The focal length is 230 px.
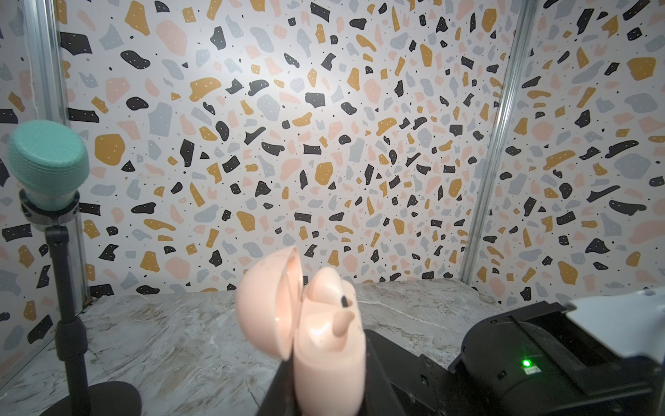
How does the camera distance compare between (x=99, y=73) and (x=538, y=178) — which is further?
(x=538, y=178)

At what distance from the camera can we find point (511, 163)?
0.806 meters

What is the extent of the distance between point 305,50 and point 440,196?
0.612 m

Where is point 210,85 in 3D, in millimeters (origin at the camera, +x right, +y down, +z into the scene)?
(-272, -291, 539)

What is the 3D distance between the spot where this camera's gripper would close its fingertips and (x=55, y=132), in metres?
0.259

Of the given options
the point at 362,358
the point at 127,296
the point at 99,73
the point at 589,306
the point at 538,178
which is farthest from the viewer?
the point at 538,178

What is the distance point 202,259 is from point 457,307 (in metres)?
0.753

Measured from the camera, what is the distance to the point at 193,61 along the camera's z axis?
1.700 ft

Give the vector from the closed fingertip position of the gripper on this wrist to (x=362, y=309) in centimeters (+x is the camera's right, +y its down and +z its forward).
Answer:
(9.6, 17.9, 54.3)

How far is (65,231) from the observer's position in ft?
0.837

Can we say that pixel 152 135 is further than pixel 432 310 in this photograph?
No

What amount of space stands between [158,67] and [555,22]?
1088 millimetres

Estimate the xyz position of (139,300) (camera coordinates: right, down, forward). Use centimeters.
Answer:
(-45.3, 18.1, 55.8)

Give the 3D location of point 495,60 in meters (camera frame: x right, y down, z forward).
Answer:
(0.553, -0.489, 0.768)

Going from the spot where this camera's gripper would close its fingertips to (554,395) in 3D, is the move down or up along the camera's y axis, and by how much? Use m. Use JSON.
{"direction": "down", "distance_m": 0.028}

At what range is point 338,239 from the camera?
754mm

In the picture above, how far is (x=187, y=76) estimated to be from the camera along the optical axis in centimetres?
52.3

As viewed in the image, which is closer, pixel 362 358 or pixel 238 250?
pixel 362 358

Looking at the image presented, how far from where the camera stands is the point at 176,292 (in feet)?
2.069

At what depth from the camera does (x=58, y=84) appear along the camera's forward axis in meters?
0.456

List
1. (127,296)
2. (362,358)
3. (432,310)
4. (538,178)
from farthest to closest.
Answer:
1. (538,178)
2. (432,310)
3. (127,296)
4. (362,358)

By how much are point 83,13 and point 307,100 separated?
1.493ft

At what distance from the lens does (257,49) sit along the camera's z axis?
55.1cm

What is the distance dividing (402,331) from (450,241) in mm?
472

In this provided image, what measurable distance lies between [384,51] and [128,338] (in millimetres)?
876

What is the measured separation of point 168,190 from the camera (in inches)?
22.48

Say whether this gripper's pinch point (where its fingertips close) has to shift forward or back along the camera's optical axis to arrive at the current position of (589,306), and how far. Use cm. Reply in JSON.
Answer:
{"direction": "forward", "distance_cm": 4.7}
